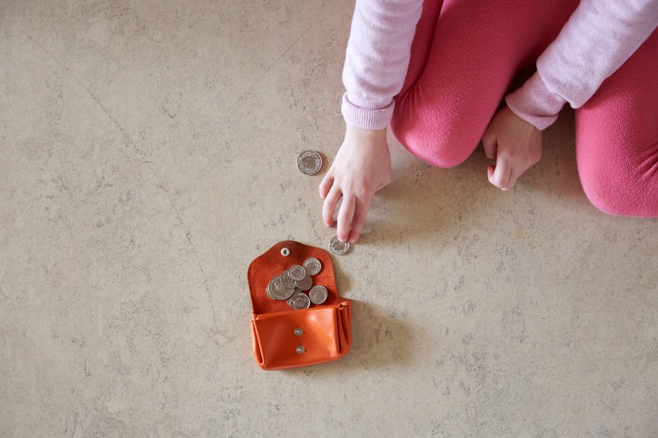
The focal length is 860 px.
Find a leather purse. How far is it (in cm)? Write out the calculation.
Location: (297, 325)
Endpoints: (279, 242), (310, 364)
Apparent span = sqrt((310 - 279)^2 + (364 - 242)^2) = 126 px
Actual span: about 13.6 cm
Distance = focal length * actual span / apparent span = 860 * 13.6 / 126 = 92.8 cm
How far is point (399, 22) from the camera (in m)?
0.775
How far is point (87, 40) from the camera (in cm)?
98.0
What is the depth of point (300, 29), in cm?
96.9
